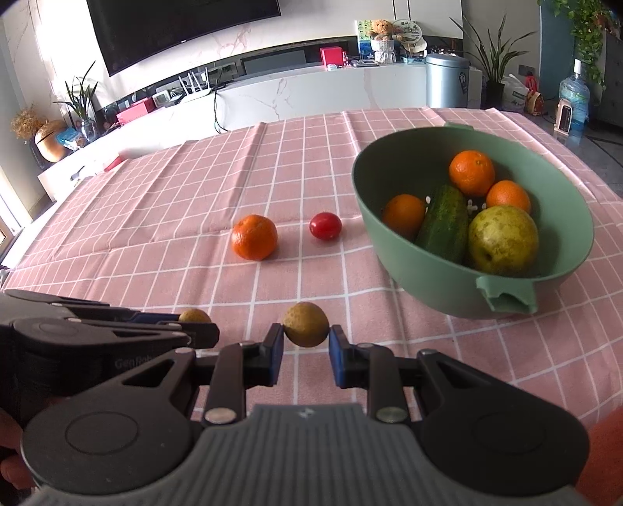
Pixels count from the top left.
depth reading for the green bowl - 0.251 metres
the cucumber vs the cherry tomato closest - the cucumber
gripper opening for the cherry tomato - 0.028 metres
